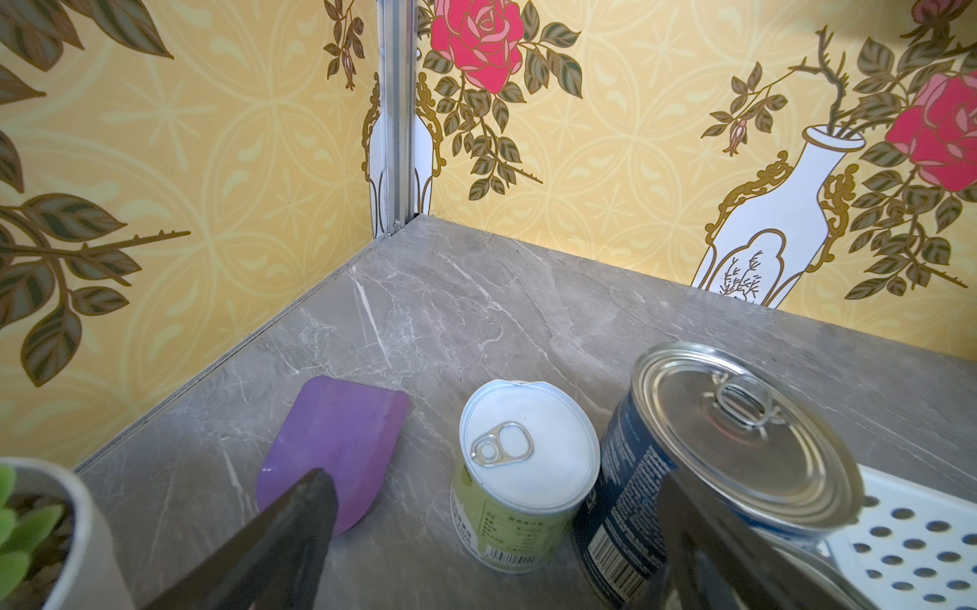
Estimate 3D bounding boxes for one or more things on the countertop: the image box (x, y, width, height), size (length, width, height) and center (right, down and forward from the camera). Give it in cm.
1. small green white can: [451, 380, 149, 193]; [7.2, 7.0, 6.2]; [1.7, 9.2, 19.9] cm

